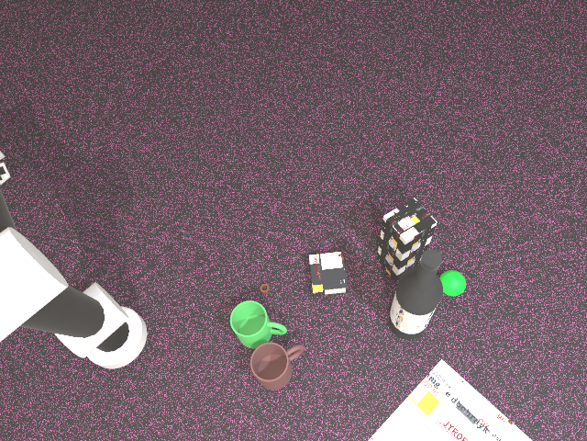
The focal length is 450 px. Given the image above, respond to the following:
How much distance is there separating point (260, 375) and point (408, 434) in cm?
29.9

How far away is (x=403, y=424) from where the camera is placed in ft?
2.762

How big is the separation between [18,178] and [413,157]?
3.492 ft

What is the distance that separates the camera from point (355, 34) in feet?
4.658

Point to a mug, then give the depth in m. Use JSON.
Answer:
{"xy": [251, 322], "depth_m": 0.965}

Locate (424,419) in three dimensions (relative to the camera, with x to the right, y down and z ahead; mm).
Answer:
(244, 371, 843)

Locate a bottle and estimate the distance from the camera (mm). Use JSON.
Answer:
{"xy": [416, 297], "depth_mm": 751}

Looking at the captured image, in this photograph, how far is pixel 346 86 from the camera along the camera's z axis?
1.306 meters

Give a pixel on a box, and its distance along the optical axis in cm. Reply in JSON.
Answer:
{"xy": [327, 274], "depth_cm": 97.8}

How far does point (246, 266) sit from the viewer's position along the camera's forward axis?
103.9 cm

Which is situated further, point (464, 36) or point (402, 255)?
point (464, 36)

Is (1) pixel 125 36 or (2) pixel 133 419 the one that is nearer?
(2) pixel 133 419

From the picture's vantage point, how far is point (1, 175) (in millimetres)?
1055

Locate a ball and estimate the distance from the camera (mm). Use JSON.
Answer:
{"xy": [452, 283], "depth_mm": 920}

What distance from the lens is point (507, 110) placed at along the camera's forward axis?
1.206m

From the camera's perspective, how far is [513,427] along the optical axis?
0.823 meters

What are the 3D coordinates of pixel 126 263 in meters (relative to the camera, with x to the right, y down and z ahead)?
(-0.398, 0.101, 1.072)

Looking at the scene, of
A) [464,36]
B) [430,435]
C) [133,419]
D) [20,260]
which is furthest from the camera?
[464,36]

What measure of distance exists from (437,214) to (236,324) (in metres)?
0.530

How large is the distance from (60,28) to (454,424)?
1.698m

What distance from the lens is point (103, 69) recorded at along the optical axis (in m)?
1.443
